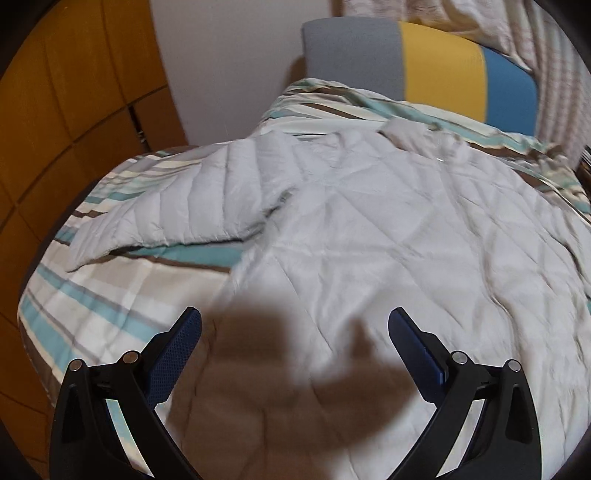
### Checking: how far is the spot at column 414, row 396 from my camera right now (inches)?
approx. 4.2 in

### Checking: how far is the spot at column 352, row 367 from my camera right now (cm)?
approx. 13.1 cm

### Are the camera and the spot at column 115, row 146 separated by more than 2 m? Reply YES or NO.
NO

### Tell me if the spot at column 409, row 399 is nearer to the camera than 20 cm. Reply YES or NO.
YES

